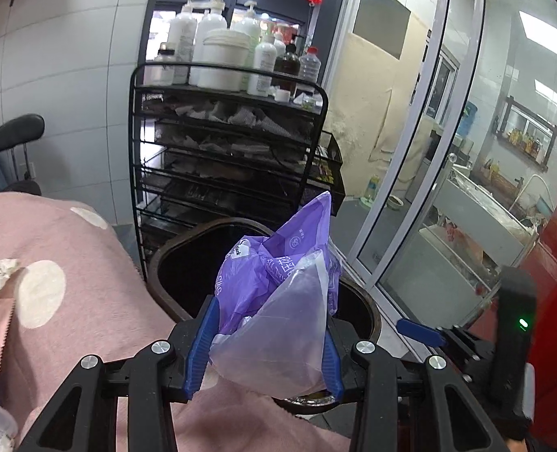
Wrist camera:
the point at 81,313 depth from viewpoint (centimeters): 14.7
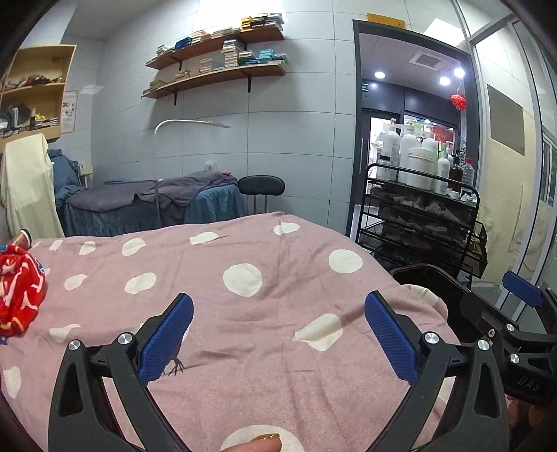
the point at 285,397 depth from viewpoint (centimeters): 14.9
